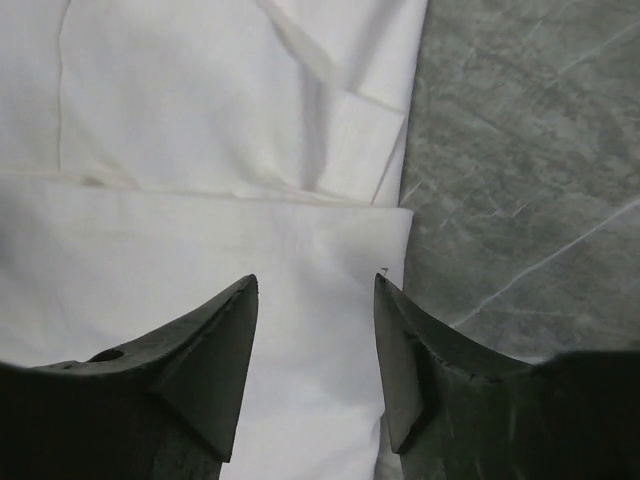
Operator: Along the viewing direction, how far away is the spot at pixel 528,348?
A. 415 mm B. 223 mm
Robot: B. 223 mm
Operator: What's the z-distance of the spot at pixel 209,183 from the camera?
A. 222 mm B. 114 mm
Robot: A. 222 mm
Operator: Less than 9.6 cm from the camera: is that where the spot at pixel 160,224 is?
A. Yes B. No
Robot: B. No
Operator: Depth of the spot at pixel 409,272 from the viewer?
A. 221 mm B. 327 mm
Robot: A. 221 mm
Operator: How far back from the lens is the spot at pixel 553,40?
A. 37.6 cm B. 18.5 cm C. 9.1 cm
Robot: B. 18.5 cm
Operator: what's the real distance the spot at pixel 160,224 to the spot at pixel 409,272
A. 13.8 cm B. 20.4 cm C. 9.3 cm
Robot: A. 13.8 cm
